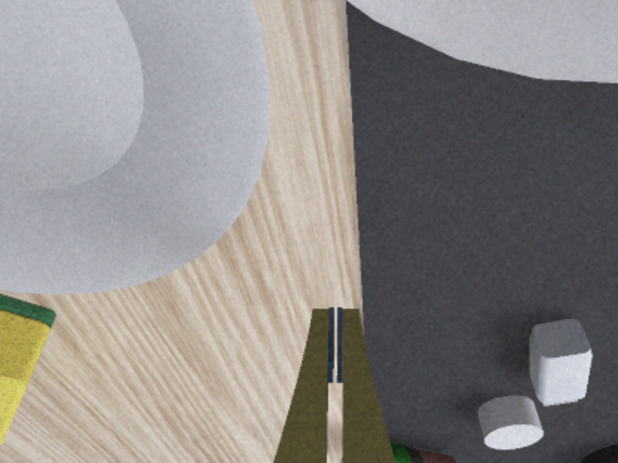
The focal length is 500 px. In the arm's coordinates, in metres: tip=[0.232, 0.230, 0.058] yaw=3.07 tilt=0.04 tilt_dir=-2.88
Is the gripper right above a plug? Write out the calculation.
Plug: pixel (559, 361)
Where the gripper would land: (332, 235)
Error right in the picture: about 0.089 m
Error up in the picture: about -0.051 m
Picture right, in the arm's axes = (cos(yaw), sin(yaw)) = (cos(3.07), sin(3.07)) = (-0.997, 0.072)
Picture up, in the arm's axes = (-sin(yaw), cos(yaw)) = (-0.072, -0.997)
Move = error right * picture right + error up * picture up = 0.089 * (-0.997, 0.072) + (-0.051) * (-0.072, -0.997) = (-0.085, 0.057) m
New position = tip + move = (0.232, 0.230) + (-0.085, 0.057) = (0.147, 0.287) m
Distance to move = sqrt((-0.085)^2 + 0.057^2) = 0.102 m
Lined up (within 0.02 m)? 0.102 >= 0.02, so no
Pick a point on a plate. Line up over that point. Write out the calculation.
Plate: pixel (77, 73)
Where the gripper would land: (332, 235)
Error right in the picture: about -0.063 m
Error up in the picture: about 0.061 m
Picture right, in the arm's axes = (cos(yaw), sin(yaw)) = (cos(3.07), sin(3.07)) = (-0.997, 0.072)
Picture up, in the arm's axes = (-sin(yaw), cos(yaw)) = (-0.072, -0.997)
Move = error right * picture right + error up * picture up = -0.063 * (-0.997, 0.072) + 0.061 * (-0.072, -0.997) = (0.058, -0.065) m
New position = tip + move = (0.232, 0.230) + (0.058, -0.065) = (0.290, 0.165) m
Distance to move = sqrt(0.058^2 + (-0.065)^2) = 0.087 m
Lined up before the move (within 0.02 m)? 0.087 >= 0.02, so no
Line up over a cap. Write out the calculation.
Cap: pixel (510, 422)
Where the gripper would land: (332, 235)
Error right in the picture: about 0.086 m
Error up in the picture: about -0.111 m
Picture right, in the arm's axes = (cos(yaw), sin(yaw)) = (cos(3.07), sin(3.07)) = (-0.997, 0.072)
Picture up, in the arm's axes = (-sin(yaw), cos(yaw)) = (-0.072, -0.997)
Move = error right * picture right + error up * picture up = 0.086 * (-0.997, 0.072) + (-0.111) * (-0.072, -0.997) = (-0.078, 0.117) m
New position = tip + move = (0.232, 0.230) + (-0.078, 0.117) = (0.154, 0.347) m
Distance to move = sqrt((-0.078)^2 + 0.117^2) = 0.141 m
Lined up before the move (within 0.02 m)? 0.141 >= 0.02, so no
